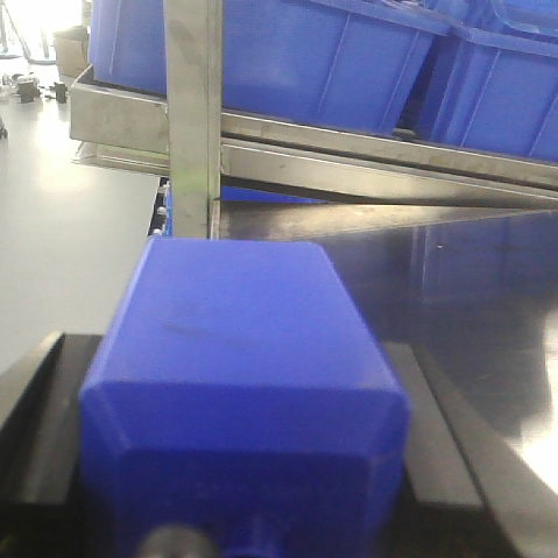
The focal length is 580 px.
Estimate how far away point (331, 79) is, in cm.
80.7
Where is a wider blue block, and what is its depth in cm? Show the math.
Position in the image: (245, 404)
Edges: (80, 398), (405, 398)
Span in the image = 405 − 80 = 325 px
Real span ≈ 4.1 cm
Depth = focal length × real span / span in the image = 580 × 4.1 / 325 = 7.3 cm
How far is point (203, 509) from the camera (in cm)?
7.5
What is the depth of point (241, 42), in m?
0.77
